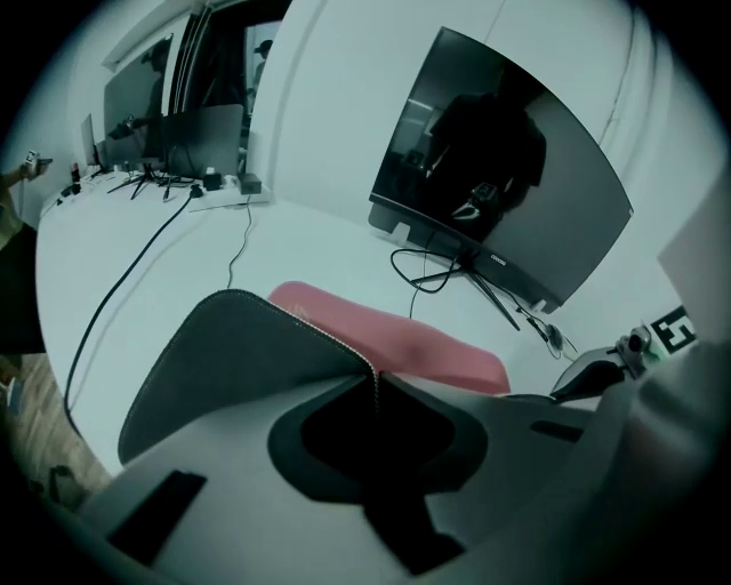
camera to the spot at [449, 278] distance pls About 41.7 cm
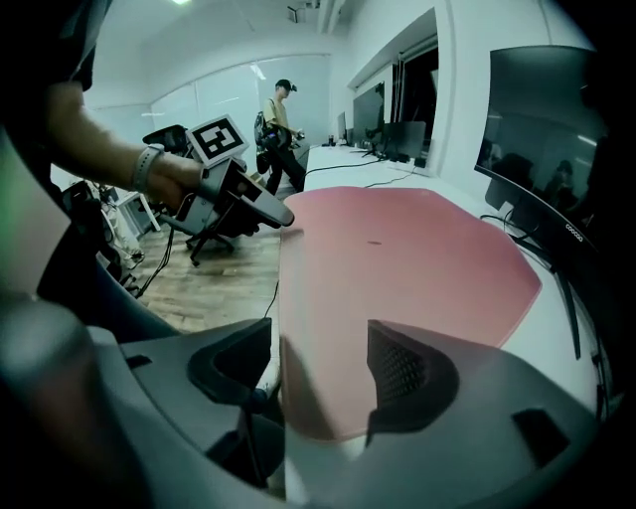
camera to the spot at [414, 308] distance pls About 11.8 cm
